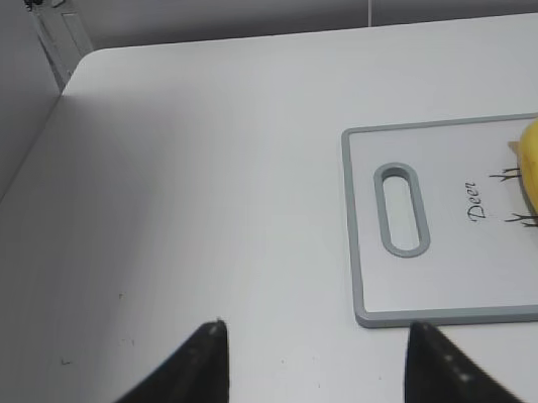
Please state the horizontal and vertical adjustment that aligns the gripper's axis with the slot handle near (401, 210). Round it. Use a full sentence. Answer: To center the slot handle near (401, 210) on the tool axis, the gripper moves 8 centimeters to the right and 7 centimeters down.
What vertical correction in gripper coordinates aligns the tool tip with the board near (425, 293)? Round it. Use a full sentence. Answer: The up/down offset of the board near (425, 293) from the tool axis, in the gripper's own frame, is 11 centimeters down.
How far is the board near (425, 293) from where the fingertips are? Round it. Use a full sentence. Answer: The gap between the jaw tips and the board near (425, 293) is about 28 centimeters.
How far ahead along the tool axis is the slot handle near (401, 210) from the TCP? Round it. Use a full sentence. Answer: The remaining forward travel before the fingers are even with the slot handle near (401, 210) is 32 centimeters.
